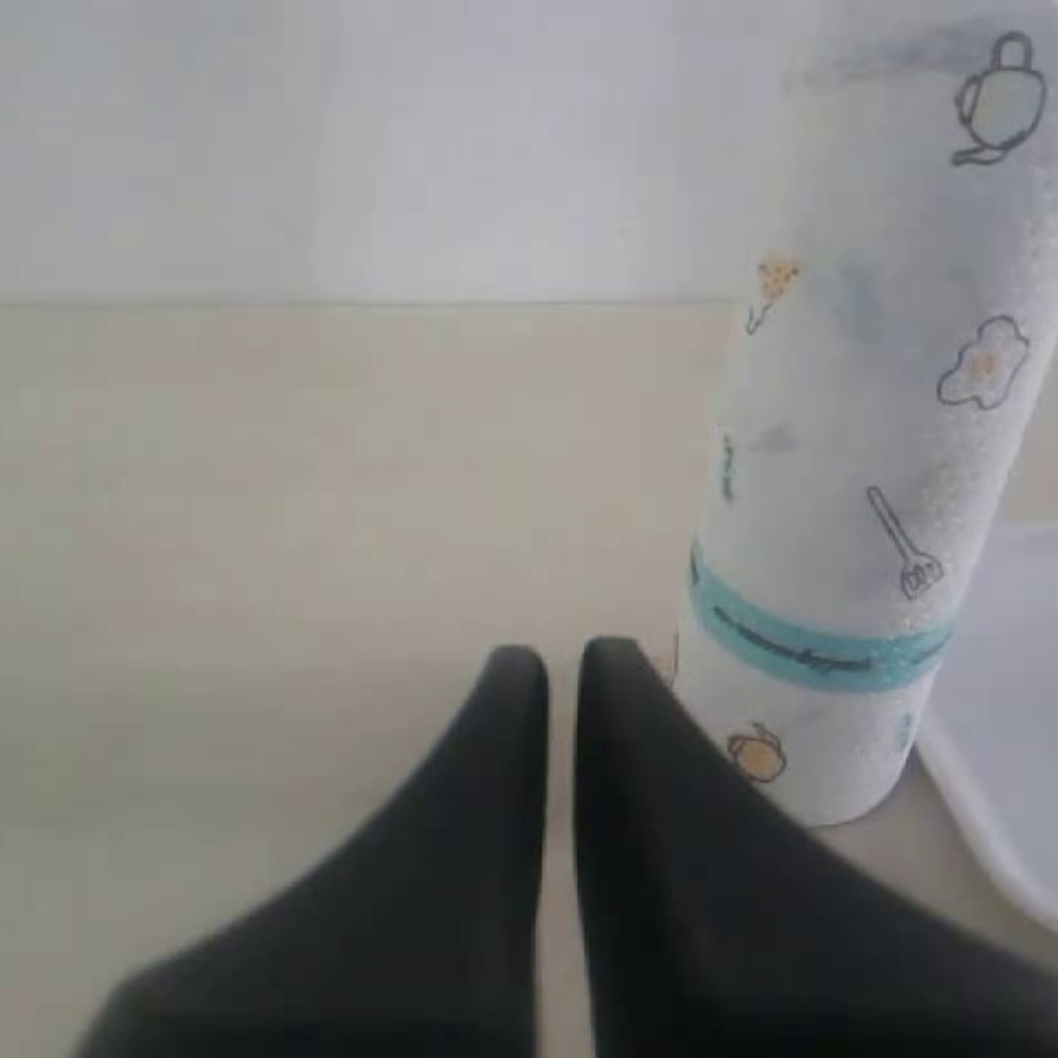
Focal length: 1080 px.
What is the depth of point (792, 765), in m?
0.333
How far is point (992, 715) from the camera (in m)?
0.388
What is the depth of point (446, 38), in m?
0.591
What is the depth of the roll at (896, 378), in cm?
26.6
